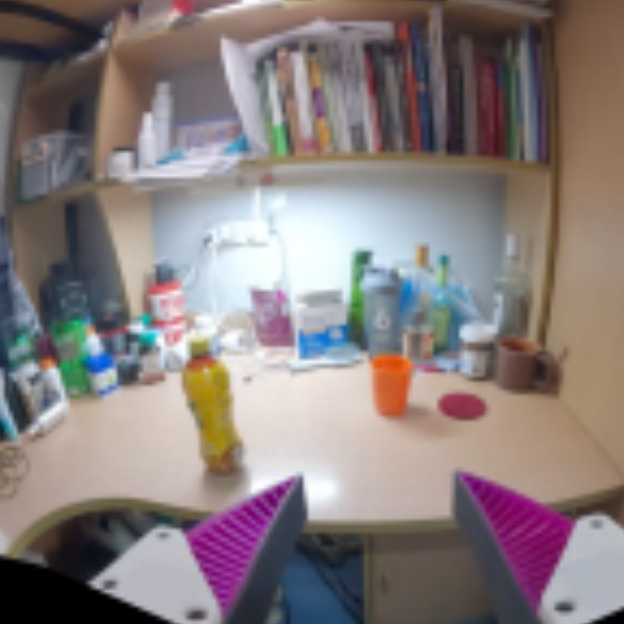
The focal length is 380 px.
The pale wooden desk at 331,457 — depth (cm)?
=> That's 56.3 cm.
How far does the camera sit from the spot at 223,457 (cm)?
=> The camera is 52.1 cm from the spot at 223,457.
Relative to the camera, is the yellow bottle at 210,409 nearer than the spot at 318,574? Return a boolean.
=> True
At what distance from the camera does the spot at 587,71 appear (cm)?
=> It's 43.8 cm away.
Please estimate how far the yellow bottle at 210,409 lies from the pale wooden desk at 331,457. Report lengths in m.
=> I'd say 0.204 m.
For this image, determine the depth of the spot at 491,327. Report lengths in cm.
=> About 75.7 cm from the camera.
